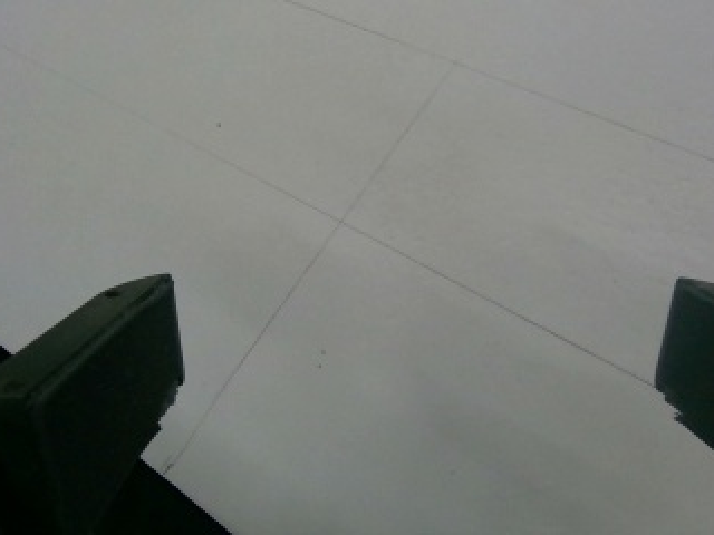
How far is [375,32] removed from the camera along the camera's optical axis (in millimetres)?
230

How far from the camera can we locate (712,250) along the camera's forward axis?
0.552 ft

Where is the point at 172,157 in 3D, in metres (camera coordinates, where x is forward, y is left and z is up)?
(0.215, 0.081, 0.049)

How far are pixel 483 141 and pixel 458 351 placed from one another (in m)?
0.09

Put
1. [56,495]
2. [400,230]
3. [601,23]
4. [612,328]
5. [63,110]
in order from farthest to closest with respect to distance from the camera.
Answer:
[63,110], [601,23], [400,230], [612,328], [56,495]

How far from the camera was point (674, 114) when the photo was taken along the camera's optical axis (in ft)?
0.63

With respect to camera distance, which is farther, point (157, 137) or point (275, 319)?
point (157, 137)

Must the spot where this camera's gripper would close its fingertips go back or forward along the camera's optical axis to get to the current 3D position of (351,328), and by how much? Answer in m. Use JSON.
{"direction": "forward", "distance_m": 0.063}

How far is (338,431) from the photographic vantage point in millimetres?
162

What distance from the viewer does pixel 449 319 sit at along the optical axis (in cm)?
17.1

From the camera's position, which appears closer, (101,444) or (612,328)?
(101,444)

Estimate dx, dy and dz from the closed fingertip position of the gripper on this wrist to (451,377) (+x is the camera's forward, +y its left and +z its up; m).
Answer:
(0.051, -0.020, -0.029)

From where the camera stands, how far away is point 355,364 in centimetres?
16.9

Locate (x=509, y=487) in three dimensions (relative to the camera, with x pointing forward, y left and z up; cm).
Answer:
(14.9, -4.8, -6.8)

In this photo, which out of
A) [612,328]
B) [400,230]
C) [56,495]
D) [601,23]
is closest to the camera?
[56,495]

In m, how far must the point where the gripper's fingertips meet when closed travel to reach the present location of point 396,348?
0.06

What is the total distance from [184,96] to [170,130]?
2.0 centimetres

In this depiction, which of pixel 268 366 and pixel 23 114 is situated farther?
pixel 23 114

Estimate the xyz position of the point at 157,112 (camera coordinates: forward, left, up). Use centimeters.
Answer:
(22.7, 9.3, 7.2)

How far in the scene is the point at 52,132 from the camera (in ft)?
0.76

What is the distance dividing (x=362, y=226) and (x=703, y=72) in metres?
0.16

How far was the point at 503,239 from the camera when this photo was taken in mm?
180

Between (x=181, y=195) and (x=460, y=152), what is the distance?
4.65 inches

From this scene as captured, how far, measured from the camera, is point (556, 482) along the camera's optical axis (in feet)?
0.48

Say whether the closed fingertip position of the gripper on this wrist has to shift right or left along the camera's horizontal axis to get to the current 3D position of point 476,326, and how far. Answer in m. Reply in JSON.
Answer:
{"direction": "right", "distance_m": 0.030}

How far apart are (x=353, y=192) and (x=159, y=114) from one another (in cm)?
10.3
